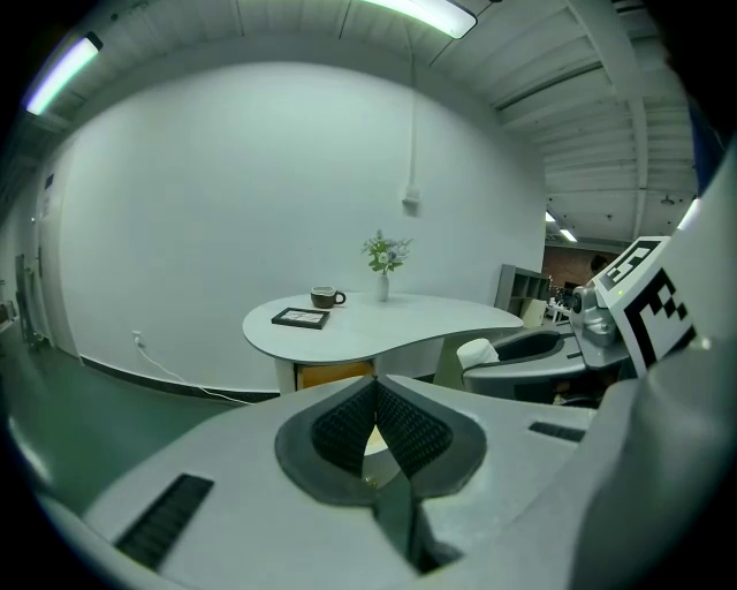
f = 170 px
Compute the depth difference, pixel [437, 210] minus pixel [266, 337]. No need to be exact.
Answer:
Approximately 0.63 meters.
How far does pixel [378, 138] lie from the point of view of this shot? No need to be exact.
Answer:
About 0.80 meters.
From this vantage point, how far off is pixel [286, 379]? No need to be exact.
Answer:
Estimated at 0.47 meters.
Say the depth of pixel [359, 248]. No need to be exact.
Answer:
It's roughly 0.92 meters from the lens.
